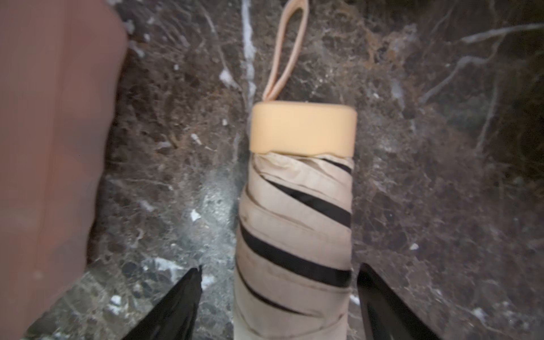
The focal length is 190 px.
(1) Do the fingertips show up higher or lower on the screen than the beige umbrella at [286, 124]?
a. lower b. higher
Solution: a.
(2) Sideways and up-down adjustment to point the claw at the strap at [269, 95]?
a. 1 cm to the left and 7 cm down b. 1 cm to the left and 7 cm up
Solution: b.
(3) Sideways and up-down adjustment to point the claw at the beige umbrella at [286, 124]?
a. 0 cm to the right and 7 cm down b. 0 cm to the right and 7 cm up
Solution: b.
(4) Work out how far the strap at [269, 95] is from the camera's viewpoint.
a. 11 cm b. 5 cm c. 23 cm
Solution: a.
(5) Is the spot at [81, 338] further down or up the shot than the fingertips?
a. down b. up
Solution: a.
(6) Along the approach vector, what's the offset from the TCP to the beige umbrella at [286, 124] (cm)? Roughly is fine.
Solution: 2 cm
